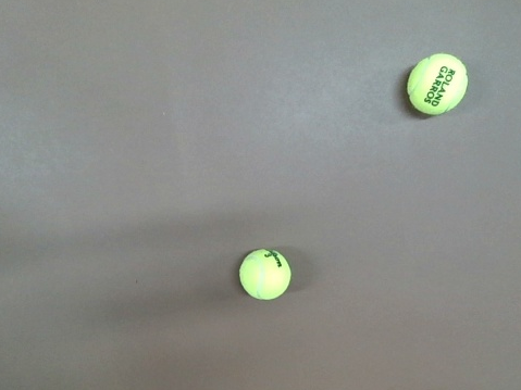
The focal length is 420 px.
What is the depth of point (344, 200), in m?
0.579
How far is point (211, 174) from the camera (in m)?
0.571
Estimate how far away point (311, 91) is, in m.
0.544
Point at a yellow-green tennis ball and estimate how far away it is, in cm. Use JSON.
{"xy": [437, 84], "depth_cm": 48.0}
